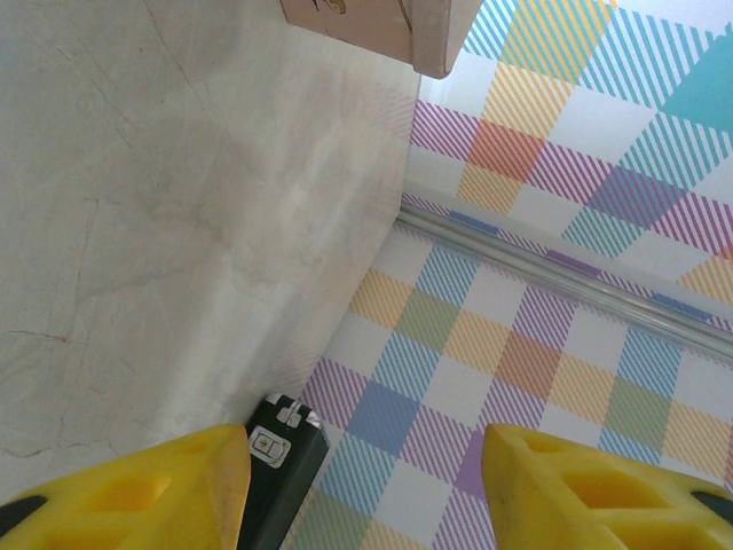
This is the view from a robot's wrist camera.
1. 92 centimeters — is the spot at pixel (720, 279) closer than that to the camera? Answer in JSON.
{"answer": true}
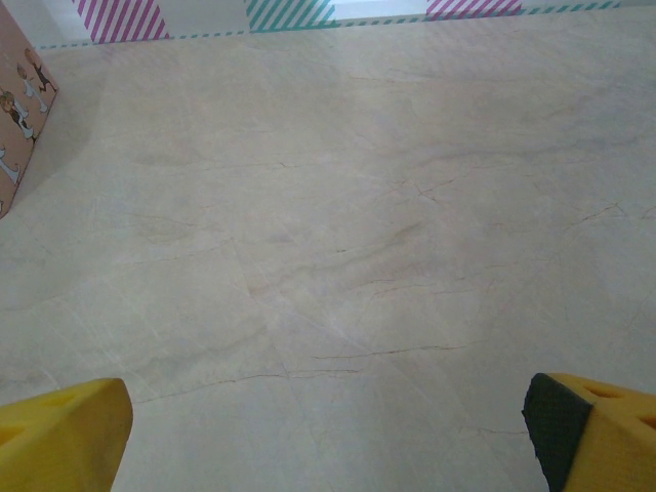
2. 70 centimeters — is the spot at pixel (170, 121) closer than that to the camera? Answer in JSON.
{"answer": true}
